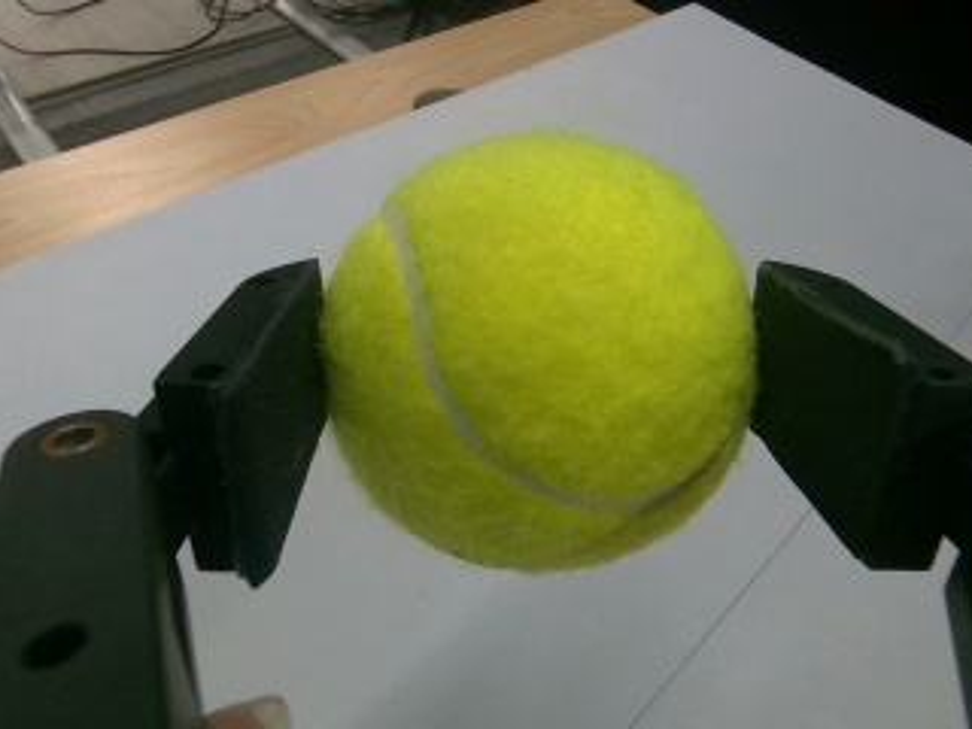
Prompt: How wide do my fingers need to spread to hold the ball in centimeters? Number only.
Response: 6.7

